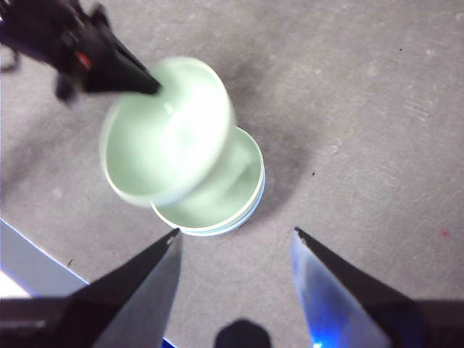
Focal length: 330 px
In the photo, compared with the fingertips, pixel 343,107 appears higher.
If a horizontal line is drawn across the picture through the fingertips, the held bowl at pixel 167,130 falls above it.
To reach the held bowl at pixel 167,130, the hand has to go left.
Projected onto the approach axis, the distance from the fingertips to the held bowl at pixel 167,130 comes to 232mm.
